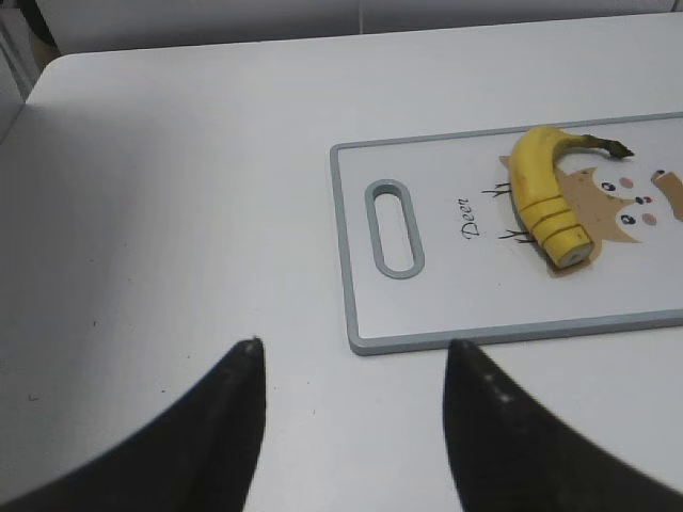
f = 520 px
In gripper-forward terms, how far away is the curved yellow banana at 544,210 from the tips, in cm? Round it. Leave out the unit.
30
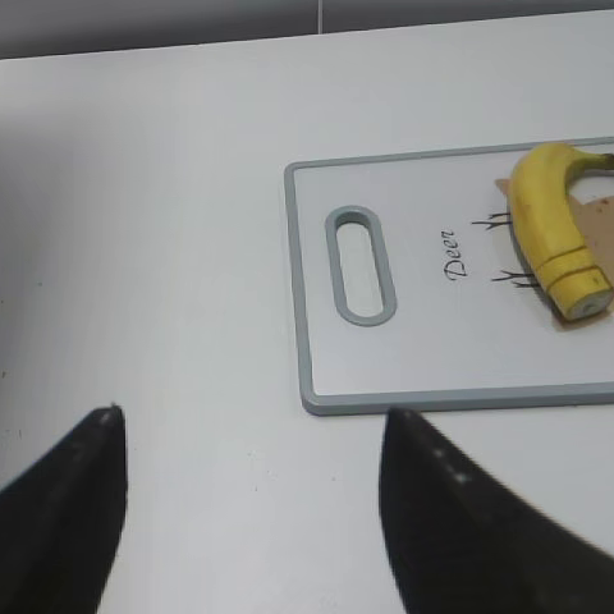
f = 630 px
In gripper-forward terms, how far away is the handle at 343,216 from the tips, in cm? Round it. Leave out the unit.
36
